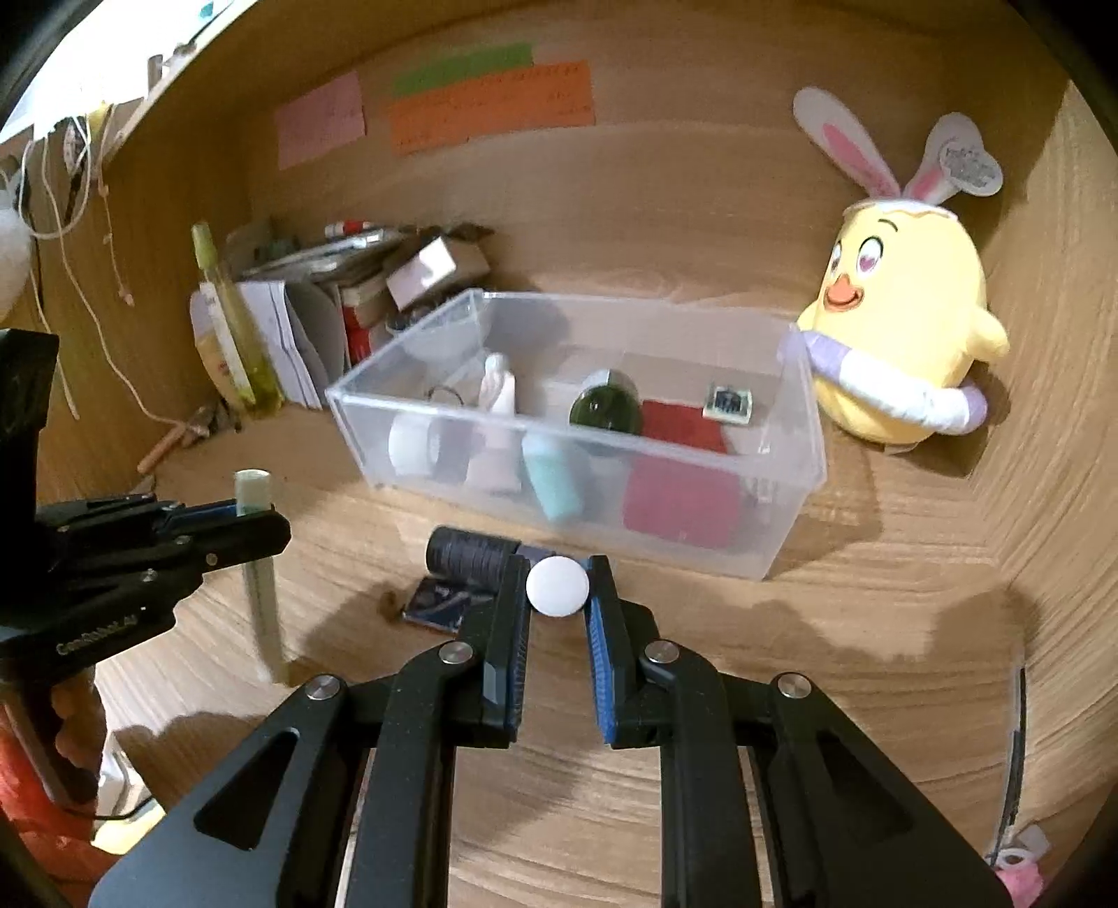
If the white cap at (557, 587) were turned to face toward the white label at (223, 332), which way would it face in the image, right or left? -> left
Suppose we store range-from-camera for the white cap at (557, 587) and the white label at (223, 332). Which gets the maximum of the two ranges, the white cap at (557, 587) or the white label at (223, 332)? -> the white label
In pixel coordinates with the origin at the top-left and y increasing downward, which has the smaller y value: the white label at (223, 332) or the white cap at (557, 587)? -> the white label
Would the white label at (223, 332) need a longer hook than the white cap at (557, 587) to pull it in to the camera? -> yes
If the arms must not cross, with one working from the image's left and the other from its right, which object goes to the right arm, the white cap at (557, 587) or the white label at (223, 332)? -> the white cap
